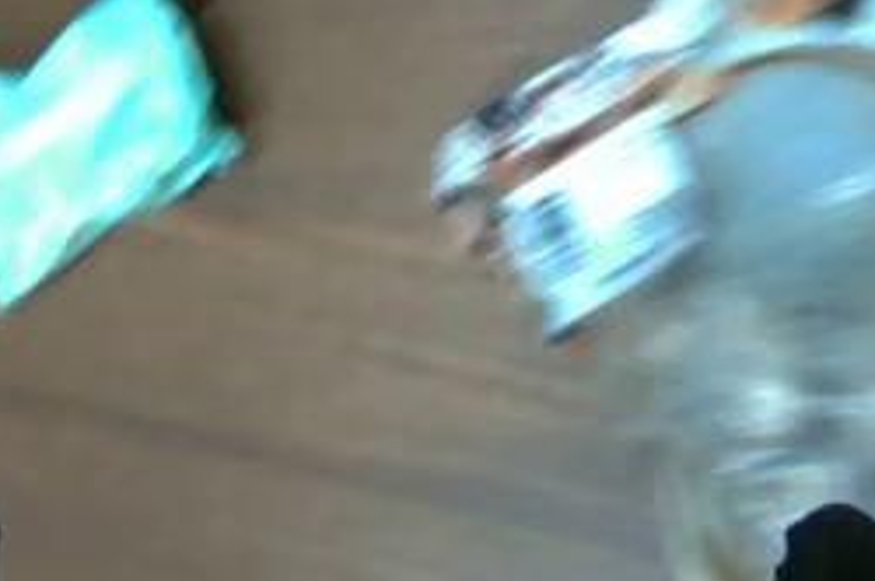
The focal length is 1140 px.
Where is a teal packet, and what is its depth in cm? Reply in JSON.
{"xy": [85, 141], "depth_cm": 35.2}
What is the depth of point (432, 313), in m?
0.349
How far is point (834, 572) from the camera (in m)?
0.086
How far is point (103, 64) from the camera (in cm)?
35.1
